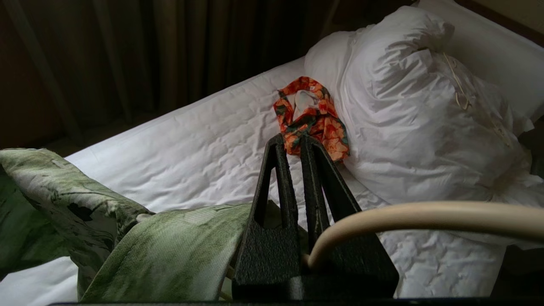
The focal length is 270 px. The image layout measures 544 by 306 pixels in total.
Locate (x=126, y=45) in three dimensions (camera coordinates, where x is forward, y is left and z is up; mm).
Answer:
(1553, 839, 624)

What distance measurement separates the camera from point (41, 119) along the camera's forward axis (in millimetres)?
1505

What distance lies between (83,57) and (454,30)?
5.840 ft

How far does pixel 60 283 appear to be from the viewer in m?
0.611

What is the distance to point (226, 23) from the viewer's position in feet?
5.240

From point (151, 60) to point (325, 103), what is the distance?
1177mm

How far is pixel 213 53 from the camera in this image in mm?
1709

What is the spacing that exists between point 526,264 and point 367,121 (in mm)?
1315

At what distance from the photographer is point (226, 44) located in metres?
1.700

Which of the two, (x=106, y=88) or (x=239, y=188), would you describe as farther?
(x=106, y=88)

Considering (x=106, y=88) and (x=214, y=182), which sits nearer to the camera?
(x=214, y=182)

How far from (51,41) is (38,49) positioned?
0.068 metres

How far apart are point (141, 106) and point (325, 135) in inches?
55.25

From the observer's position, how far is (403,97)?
34.80 inches

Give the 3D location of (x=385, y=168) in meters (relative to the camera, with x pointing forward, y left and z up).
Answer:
(0.913, -0.375, -0.048)

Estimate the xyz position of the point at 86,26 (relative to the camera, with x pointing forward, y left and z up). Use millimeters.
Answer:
(1401, 969, 659)

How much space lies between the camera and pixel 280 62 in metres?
2.185

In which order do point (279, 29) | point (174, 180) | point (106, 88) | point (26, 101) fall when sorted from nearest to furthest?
1. point (174, 180)
2. point (26, 101)
3. point (106, 88)
4. point (279, 29)

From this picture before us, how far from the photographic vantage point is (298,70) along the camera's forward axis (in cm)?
133.2

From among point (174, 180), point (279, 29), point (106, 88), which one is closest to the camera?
point (174, 180)

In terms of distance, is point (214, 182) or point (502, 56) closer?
point (214, 182)

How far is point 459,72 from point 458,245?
0.596 meters

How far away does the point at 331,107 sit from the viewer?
1.050m
